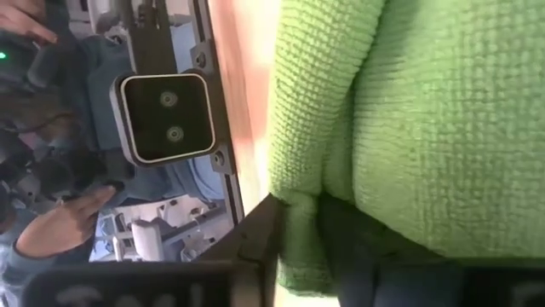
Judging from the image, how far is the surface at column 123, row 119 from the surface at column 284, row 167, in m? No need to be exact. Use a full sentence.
The estimated distance from the surface at column 284, row 167 to the surface at column 123, row 119 is 0.09 m.
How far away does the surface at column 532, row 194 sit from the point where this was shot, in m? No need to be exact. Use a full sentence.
In this image, the depth of the surface at column 532, row 194 is roughly 0.06 m.
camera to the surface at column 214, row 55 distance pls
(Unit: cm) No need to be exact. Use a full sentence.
In camera coordinates, the surface at column 214, row 55 has a depth of 16 cm.
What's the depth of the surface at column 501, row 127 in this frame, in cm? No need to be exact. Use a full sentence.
The surface at column 501, row 127 has a depth from the camera of 6 cm.
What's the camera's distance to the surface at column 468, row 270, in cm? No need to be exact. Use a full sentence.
In this image, the depth of the surface at column 468, row 270 is roughly 4 cm.
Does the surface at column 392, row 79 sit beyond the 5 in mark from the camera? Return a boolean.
false
